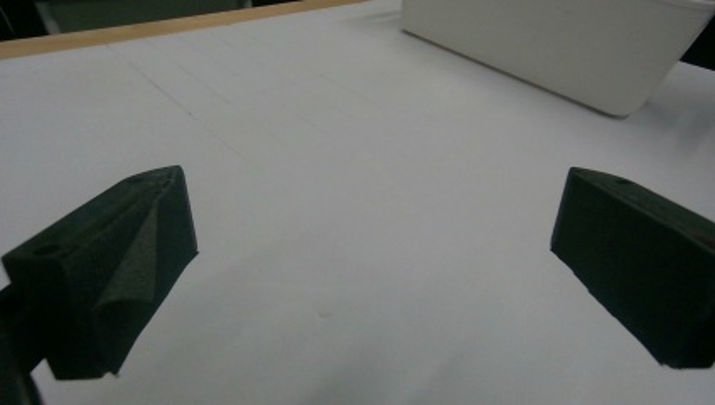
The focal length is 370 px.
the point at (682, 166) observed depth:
27.6 cm
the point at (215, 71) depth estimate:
31.1 cm
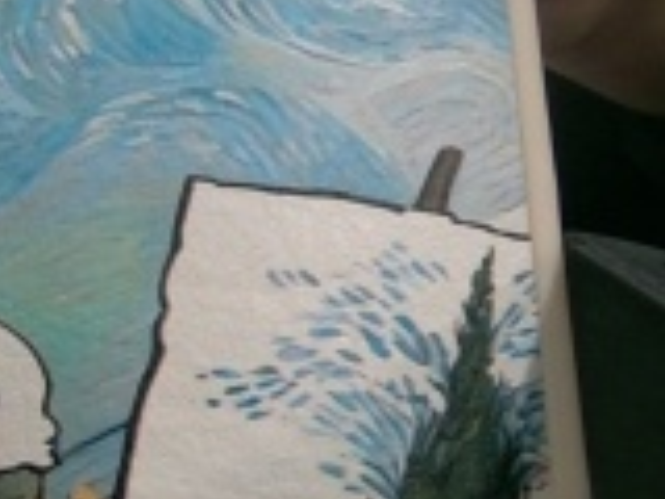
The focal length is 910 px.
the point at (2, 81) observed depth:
8.4 cm
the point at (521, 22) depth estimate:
10.2 cm
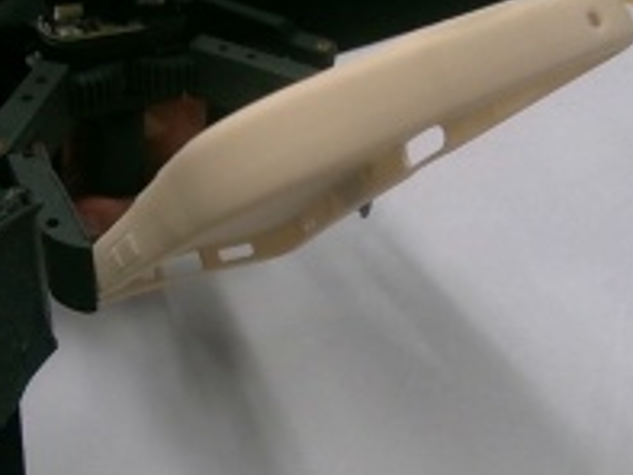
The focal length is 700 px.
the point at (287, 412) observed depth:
25.7 cm
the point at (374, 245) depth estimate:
33.4 cm
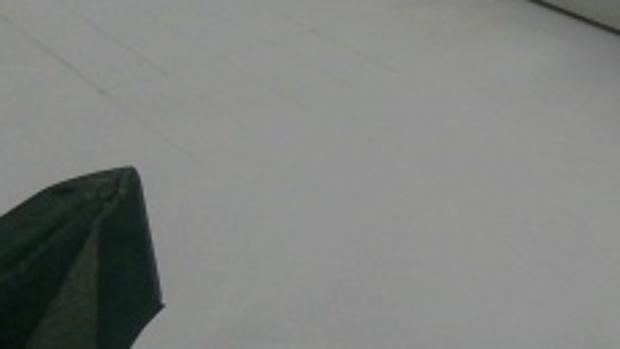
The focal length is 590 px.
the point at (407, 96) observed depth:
28.9 cm
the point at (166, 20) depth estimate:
35.2 cm
